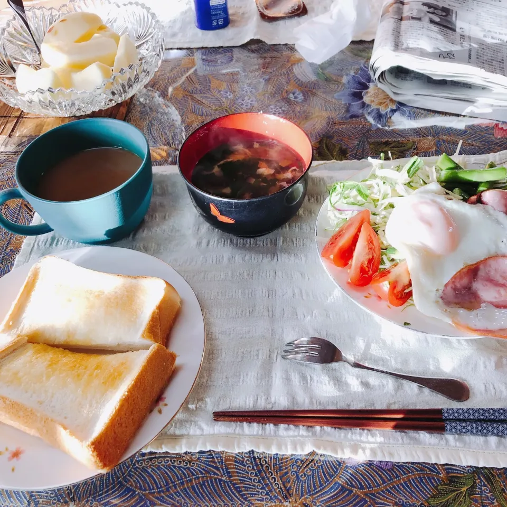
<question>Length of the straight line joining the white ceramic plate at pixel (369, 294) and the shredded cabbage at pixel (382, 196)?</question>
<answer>4.1 inches</answer>
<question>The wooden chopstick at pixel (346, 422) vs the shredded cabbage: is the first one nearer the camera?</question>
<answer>yes</answer>
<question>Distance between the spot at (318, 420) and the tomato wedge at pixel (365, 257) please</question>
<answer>5.2 inches</answer>
